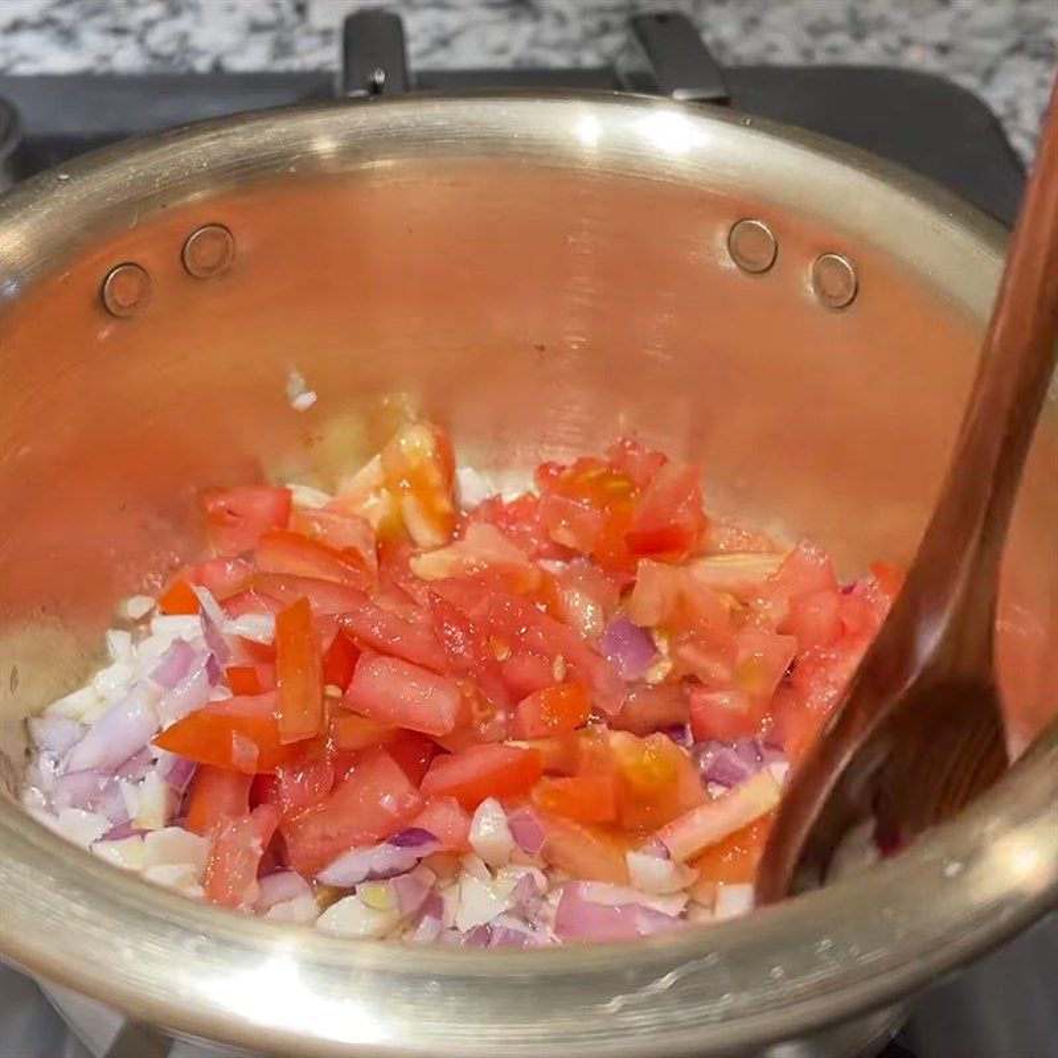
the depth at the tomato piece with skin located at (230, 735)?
roughly 350 millimeters

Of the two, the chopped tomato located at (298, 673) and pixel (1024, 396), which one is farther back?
the chopped tomato located at (298, 673)

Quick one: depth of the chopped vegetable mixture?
roughly 360 millimeters

